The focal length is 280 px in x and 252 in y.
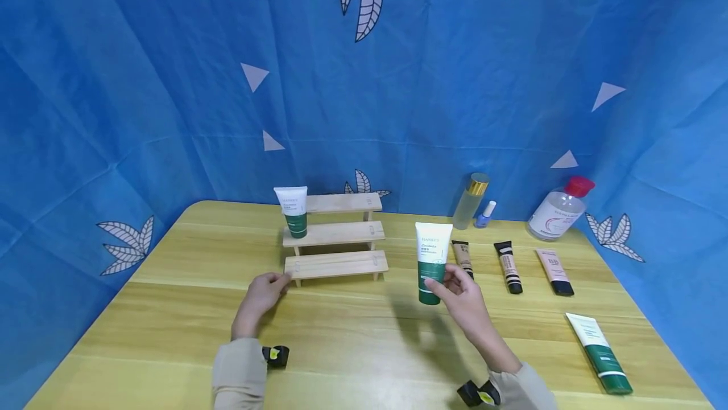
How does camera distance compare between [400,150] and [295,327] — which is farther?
[400,150]

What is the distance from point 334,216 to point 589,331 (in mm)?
543

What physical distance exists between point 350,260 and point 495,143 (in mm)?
398

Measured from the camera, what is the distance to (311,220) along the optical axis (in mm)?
667

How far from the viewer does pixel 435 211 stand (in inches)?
27.78

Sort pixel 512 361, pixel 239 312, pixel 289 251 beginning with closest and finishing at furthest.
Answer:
pixel 512 361 → pixel 239 312 → pixel 289 251

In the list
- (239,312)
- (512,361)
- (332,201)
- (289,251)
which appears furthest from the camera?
(289,251)

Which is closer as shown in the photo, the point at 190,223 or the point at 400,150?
the point at 400,150

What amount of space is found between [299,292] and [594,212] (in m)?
0.696

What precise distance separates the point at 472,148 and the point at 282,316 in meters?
0.525

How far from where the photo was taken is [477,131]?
21.75 inches

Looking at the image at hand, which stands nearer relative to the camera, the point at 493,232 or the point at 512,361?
the point at 512,361

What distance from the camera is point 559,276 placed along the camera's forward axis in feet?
1.857

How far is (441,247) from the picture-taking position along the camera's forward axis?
40.8 cm

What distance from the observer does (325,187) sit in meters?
0.669

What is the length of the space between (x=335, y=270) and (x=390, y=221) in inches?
11.61

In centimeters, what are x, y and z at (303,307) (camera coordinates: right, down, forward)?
(-10.7, 21.1, 51.2)

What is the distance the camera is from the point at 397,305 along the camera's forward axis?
0.524 metres

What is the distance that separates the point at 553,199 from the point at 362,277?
471 millimetres

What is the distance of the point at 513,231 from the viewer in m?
0.687

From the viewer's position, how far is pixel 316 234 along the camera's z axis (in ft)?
1.818

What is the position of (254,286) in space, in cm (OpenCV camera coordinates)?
(-17.9, 15.1, 46.1)

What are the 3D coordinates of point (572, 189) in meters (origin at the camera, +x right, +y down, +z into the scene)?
(0.444, -0.036, 0.582)
